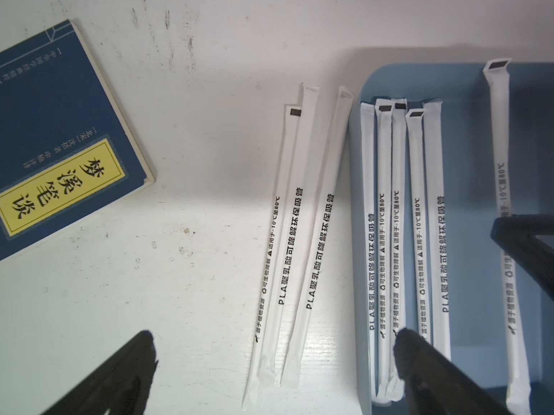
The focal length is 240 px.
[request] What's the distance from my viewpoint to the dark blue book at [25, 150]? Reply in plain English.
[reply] The z-distance from the camera to the dark blue book is 17.9 centimetres.
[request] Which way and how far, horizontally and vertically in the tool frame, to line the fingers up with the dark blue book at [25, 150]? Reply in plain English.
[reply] In the end effector's frame, pointing the fingers straight at the dark blue book at [25, 150] calls for a shift of 19.0 centimetres to the left and 4.2 centimetres up.
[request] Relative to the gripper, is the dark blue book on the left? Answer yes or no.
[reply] yes
